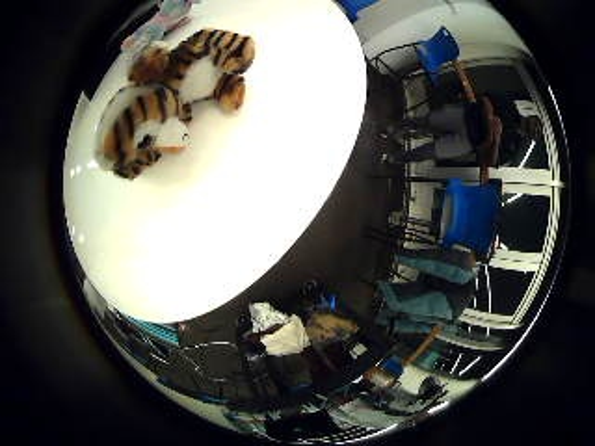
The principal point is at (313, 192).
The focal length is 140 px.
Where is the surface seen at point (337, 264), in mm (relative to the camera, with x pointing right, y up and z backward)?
(230, -723, -1228)

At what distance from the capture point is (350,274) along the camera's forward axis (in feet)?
4.385

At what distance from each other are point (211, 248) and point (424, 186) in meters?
2.367

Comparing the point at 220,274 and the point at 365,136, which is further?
the point at 365,136

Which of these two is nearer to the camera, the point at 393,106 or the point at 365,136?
the point at 365,136

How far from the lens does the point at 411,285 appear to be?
30.26 inches

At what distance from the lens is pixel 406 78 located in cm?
166.2

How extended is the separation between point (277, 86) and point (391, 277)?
2.270m

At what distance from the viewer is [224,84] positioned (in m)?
0.107

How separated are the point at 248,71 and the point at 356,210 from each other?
133.8 cm

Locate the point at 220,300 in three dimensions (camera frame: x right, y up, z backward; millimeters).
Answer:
(-127, -150, -131)

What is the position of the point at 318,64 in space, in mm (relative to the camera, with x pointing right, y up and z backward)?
(9, 218, -186)

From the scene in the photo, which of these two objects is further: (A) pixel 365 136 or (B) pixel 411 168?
(B) pixel 411 168

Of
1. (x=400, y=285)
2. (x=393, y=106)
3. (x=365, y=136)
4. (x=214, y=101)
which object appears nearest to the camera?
(x=214, y=101)

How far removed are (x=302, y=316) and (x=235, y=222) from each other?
101.0cm

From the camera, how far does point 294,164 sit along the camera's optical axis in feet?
0.587

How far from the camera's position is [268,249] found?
0.166 metres

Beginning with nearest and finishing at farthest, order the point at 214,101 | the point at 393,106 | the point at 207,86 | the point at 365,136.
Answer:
the point at 207,86 → the point at 214,101 → the point at 365,136 → the point at 393,106

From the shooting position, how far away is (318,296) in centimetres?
94.5

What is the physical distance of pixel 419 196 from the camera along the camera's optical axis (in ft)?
5.733

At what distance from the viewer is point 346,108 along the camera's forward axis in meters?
0.218

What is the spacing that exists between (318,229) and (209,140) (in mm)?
1064

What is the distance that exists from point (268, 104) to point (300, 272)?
1.175 meters
